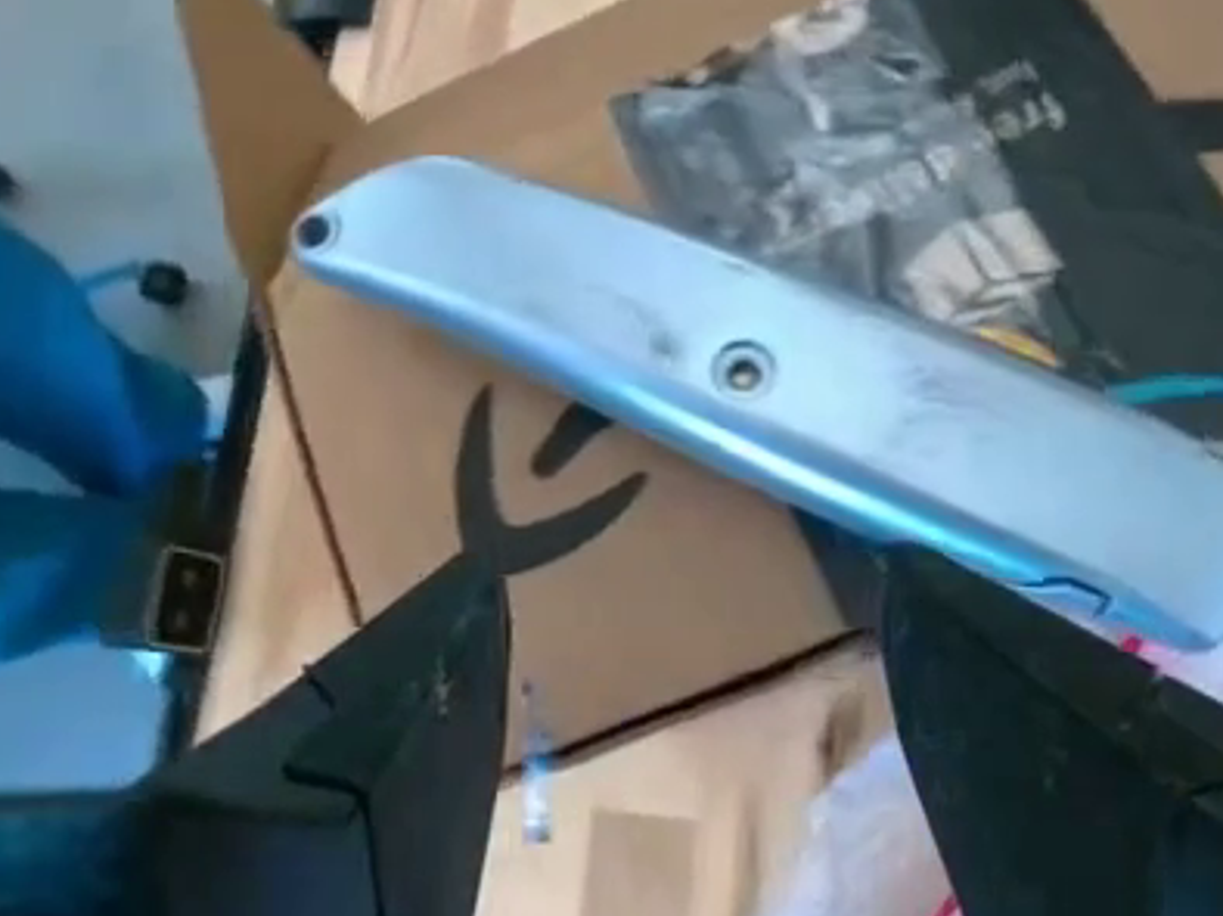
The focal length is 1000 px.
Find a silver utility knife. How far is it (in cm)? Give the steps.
Location: (852, 408)
Edge pixels: (780, 498), (853, 300)
Size in pixels = √((853 - 780)² + (498 - 300)²) = 211 px
Physical size ≈ 3.2 cm
Distance = focal length × physical size / size in pixels = 1000 × 3.2 / 211 = 15.2 cm
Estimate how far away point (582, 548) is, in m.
0.173
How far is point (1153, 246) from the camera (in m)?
0.166
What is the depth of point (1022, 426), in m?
0.143
